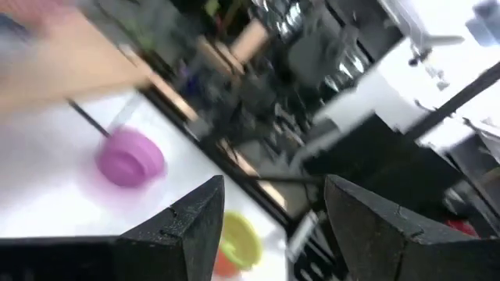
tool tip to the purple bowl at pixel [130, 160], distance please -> 42.3 cm
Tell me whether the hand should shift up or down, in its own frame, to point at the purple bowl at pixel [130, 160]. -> down
